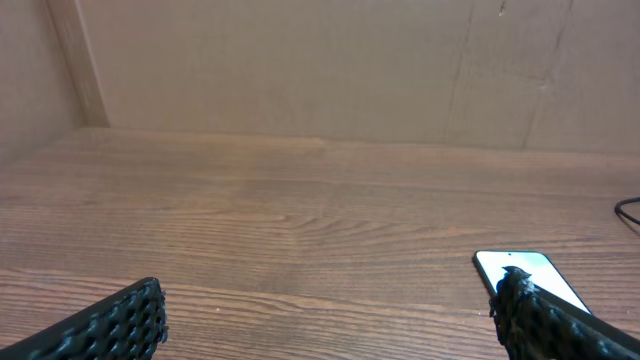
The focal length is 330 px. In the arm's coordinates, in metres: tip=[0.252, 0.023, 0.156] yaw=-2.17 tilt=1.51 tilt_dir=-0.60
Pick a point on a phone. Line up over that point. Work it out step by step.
Phone: at (532, 261)
Spot straight below the gripper: below the picture
Error right in the picture ≈ 0.221 m
Error up in the picture ≈ 0.181 m
Picture right, in the arm's axes = (cos(yaw), sin(yaw)) = (cos(-2.17), sin(-2.17)) = (-0.564, -0.826)
Picture up, in the arm's axes = (-sin(yaw), cos(yaw)) = (0.826, -0.564)
Move = error right × picture right + error up × picture up = 0.221 × (-0.564, -0.826) + 0.181 × (0.826, -0.564) = (0.025, -0.285) m
Goal = tip + move = (0.252, 0.023) + (0.025, -0.285) = (0.277, -0.262) m
Length of the move = √(0.025² + (-0.285)²) = 0.286 m
Lined up to begin with (within 0.02 m)? 0.286 ≥ 0.02, so no
